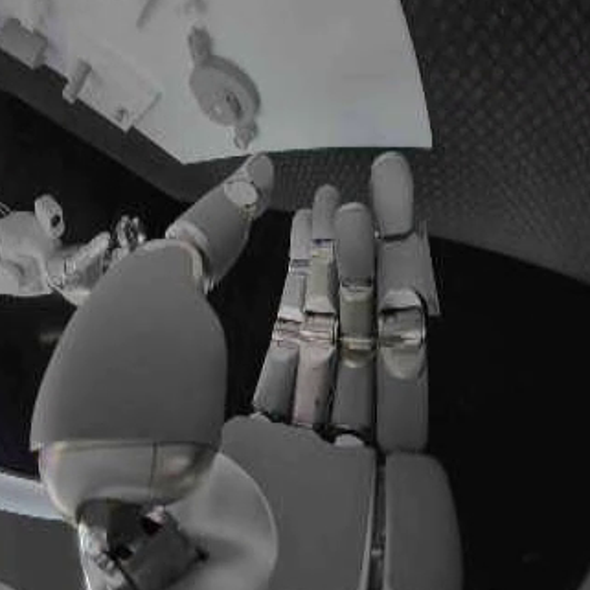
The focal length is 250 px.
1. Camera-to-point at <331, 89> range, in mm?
~146mm
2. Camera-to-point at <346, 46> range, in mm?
~113mm
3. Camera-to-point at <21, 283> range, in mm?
~209mm
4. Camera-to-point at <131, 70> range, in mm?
~163mm
